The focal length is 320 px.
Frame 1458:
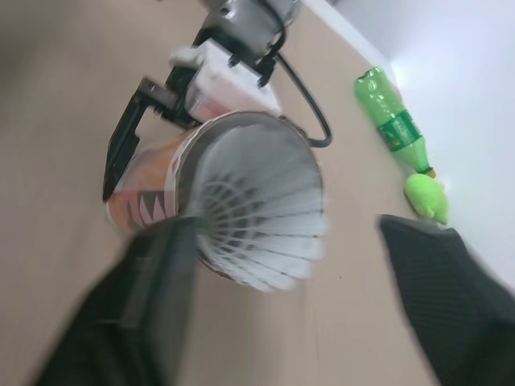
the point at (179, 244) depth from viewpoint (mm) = 76
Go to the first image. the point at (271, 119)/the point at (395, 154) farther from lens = point at (395, 154)
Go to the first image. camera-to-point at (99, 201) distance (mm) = 224
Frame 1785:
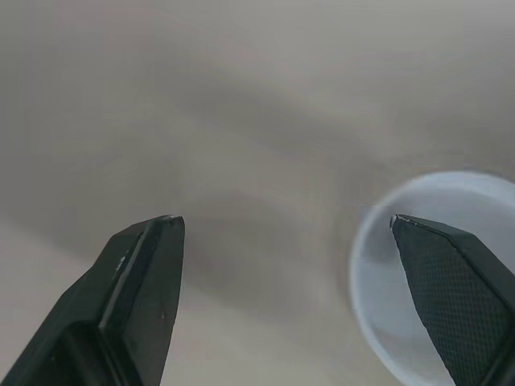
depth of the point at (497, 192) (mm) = 107
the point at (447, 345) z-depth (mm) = 71
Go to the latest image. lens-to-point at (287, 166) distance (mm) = 111
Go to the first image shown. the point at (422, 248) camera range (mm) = 78
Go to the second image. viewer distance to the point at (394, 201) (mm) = 105
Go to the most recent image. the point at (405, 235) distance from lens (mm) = 96
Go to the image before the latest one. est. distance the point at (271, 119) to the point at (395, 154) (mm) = 521
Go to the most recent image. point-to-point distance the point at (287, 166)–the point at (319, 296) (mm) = 45
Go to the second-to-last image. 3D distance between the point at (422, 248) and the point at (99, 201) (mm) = 213
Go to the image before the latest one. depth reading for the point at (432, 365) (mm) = 74
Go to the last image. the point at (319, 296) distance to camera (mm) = 105
